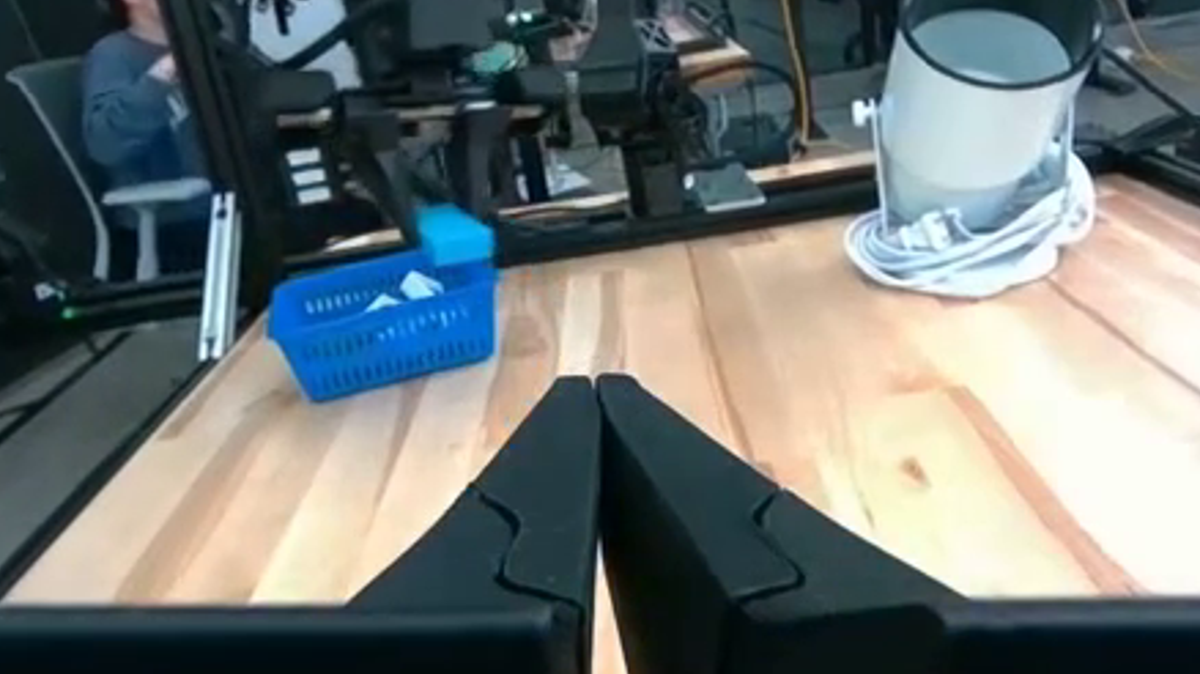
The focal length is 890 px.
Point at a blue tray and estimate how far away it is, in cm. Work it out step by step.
Position in the image: (379, 324)
Endpoints: (281, 346), (494, 293)
Size in pixels = √((494 - 281)² + (346 - 293)²) = 219 px
Physical size ≈ 14.1 cm
Depth = focal length · physical size / size in pixels = 890 · 14.1 / 219 = 57.3 cm
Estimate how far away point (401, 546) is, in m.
0.424
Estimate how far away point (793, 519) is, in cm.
6.9
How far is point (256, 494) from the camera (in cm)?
49.2
